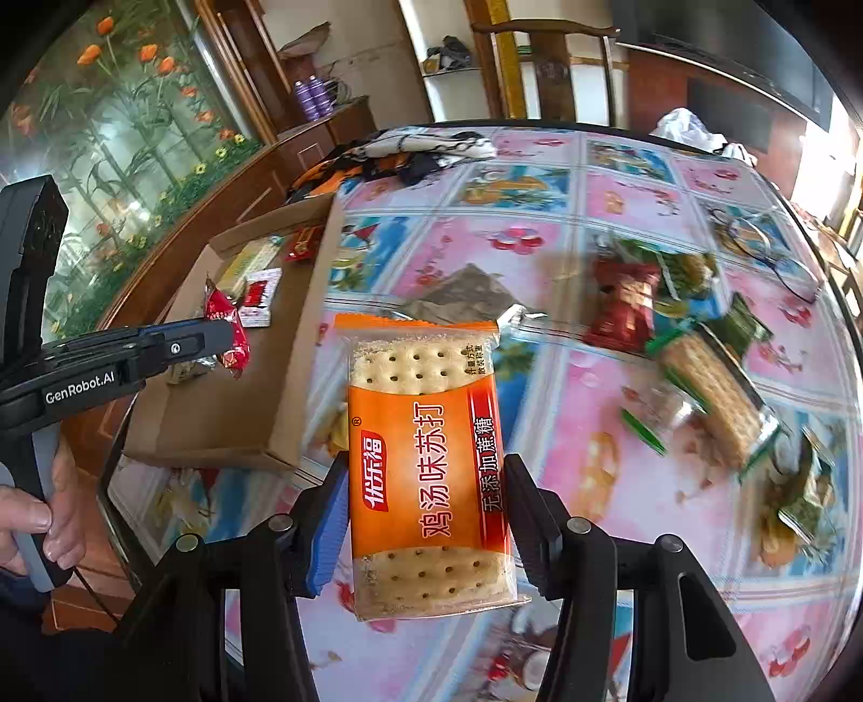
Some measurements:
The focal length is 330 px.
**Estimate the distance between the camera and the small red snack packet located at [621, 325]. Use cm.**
18.7 cm

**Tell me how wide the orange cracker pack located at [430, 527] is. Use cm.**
5.2 cm

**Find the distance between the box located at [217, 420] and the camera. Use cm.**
24.2 cm

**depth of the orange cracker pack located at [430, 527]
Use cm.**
9.9 cm

